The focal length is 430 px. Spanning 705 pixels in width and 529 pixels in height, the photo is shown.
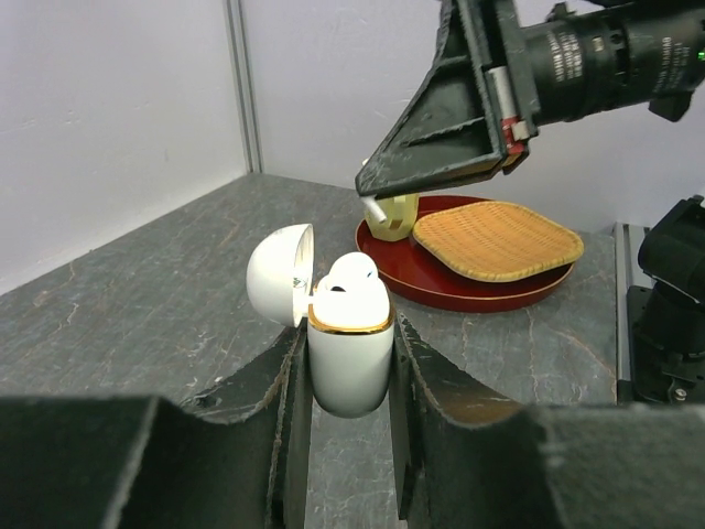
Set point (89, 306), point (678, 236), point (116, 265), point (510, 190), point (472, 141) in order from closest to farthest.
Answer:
point (472, 141), point (678, 236), point (89, 306), point (116, 265), point (510, 190)

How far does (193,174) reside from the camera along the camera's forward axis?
83.3 cm

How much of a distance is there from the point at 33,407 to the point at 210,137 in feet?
2.959

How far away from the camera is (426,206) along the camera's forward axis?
72.4 centimetres

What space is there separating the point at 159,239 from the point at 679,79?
2.163ft

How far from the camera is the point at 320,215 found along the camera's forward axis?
745mm

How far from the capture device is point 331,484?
0.330m

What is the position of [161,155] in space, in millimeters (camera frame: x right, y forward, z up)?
(-349, 758, 195)

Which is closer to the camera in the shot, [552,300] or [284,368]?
[284,368]

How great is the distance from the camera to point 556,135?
0.686 meters

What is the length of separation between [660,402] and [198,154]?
2.653ft

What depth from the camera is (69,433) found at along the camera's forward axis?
0.106 feet

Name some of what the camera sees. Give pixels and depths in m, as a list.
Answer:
- charging case (350, 353): 0.105 m

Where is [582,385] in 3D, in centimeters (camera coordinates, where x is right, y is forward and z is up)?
(21.5, 41.3, -11.5)

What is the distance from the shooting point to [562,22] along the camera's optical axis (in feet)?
0.779

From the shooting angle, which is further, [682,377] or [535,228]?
[535,228]

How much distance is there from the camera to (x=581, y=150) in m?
0.679

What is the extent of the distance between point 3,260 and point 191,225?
0.251 metres
